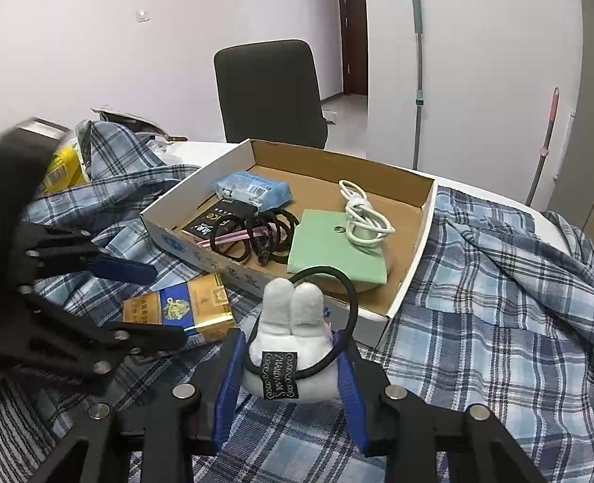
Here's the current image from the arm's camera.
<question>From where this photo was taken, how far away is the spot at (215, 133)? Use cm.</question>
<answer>It's about 213.4 cm away.</answer>
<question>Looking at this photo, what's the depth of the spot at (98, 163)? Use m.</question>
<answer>About 0.291 m.</answer>
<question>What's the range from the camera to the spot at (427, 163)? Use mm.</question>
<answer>Around 1253 mm.</answer>
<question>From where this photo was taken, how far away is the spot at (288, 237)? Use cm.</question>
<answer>Around 26.1 cm.</answer>
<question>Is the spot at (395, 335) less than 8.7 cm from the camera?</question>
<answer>no</answer>
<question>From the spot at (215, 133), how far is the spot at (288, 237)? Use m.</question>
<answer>2.158 m or so.</answer>
